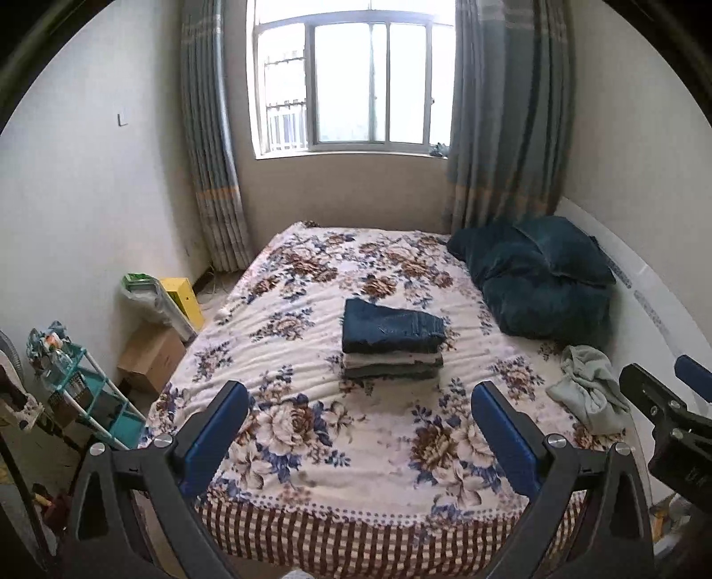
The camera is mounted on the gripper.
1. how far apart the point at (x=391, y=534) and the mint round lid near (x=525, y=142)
Mint round lid not found
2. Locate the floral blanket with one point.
(x=302, y=285)
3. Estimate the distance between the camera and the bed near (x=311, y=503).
1.9 ft
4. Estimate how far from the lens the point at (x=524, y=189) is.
5.5 ft
